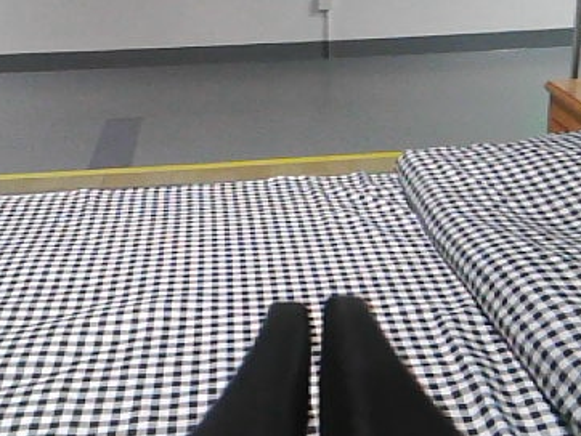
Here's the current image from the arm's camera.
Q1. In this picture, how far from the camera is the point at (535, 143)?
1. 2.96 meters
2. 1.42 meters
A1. 2

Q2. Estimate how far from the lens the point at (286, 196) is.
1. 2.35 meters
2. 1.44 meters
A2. 2

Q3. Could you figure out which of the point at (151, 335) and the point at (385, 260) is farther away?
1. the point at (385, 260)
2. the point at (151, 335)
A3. 1

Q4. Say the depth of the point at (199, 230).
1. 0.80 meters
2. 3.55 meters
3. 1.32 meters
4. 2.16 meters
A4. 3

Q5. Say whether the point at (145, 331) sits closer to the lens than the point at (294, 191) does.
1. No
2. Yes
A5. 2

